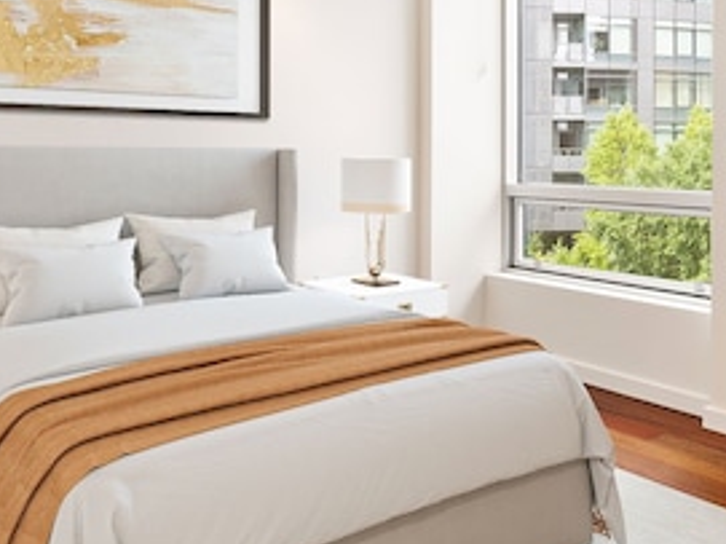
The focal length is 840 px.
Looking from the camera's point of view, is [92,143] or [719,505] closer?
[719,505]

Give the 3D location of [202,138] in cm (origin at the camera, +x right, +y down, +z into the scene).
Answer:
(-76, -66, 409)

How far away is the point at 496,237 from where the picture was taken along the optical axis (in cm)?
509

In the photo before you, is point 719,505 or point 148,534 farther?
point 719,505

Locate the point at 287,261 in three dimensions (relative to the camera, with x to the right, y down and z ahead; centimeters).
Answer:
(-36, -7, 422)

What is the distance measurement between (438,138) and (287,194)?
1063 mm

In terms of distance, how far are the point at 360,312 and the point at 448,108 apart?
2056 mm

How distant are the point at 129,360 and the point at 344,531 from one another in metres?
0.88

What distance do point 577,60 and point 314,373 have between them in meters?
3.02

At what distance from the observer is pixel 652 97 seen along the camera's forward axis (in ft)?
13.6

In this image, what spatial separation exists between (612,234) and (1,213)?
2.96m

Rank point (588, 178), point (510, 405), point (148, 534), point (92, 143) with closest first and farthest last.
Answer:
point (148, 534) → point (510, 405) → point (92, 143) → point (588, 178)

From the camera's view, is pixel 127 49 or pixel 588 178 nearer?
pixel 127 49

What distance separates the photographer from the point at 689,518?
2.85m

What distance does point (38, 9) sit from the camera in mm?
3553

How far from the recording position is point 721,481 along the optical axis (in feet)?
10.4

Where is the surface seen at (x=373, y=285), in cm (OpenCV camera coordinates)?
(7, 5, 421)

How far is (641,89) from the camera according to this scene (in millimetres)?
4204

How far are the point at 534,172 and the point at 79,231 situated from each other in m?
2.66

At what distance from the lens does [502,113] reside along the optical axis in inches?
197

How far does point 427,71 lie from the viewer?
15.5ft

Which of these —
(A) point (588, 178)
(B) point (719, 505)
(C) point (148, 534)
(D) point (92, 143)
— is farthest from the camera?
(A) point (588, 178)

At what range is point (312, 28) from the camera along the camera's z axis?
4357 mm
